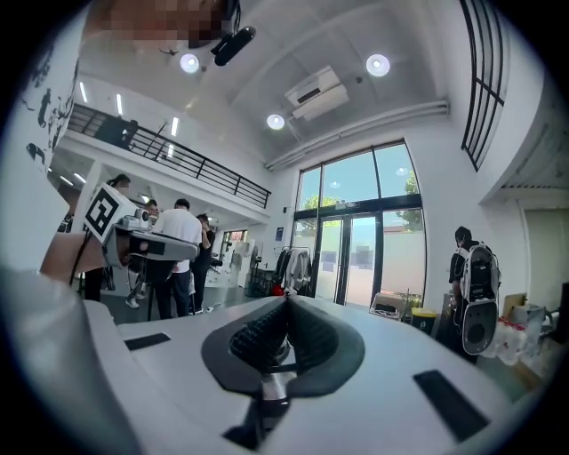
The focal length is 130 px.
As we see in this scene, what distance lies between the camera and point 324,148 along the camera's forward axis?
15.870 feet

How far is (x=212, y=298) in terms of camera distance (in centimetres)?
331.7

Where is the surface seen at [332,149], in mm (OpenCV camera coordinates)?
(1724, -3134, 4580)

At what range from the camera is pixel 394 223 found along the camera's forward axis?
2.97 metres

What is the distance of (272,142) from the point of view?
20.428 ft

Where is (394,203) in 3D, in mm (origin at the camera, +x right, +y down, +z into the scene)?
(2871, -753, 3018)

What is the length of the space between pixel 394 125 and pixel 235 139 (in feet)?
20.53

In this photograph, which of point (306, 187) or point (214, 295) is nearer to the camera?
point (214, 295)

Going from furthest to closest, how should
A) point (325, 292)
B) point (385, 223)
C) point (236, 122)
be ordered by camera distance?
point (236, 122)
point (325, 292)
point (385, 223)

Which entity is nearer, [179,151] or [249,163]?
[179,151]

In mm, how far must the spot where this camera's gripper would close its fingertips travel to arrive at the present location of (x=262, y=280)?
5177

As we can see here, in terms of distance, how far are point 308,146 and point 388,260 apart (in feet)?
16.05

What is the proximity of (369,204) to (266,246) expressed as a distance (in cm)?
426.4

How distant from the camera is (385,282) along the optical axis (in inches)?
110.09

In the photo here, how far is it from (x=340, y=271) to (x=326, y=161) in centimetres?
425.2

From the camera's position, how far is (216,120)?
173.85 inches

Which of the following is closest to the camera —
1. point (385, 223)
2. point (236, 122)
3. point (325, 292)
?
point (385, 223)

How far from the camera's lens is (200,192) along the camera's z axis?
165.71 inches

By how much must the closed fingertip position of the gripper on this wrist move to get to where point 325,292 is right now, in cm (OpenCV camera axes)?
(119.7, 185.5, 375.3)

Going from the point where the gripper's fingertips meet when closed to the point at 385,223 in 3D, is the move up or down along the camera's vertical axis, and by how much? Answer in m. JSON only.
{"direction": "up", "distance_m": 0.256}

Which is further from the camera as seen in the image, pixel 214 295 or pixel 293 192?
pixel 293 192

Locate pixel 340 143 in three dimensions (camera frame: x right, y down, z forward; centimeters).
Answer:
(201.8, -329.5, 434.2)

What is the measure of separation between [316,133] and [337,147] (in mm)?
1377

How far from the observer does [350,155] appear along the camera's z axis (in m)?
4.37

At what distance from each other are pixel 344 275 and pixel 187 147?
7079 mm

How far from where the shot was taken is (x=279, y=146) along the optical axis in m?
6.41

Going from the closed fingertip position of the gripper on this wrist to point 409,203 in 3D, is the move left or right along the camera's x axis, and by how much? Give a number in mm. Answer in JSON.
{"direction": "right", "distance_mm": 3149}
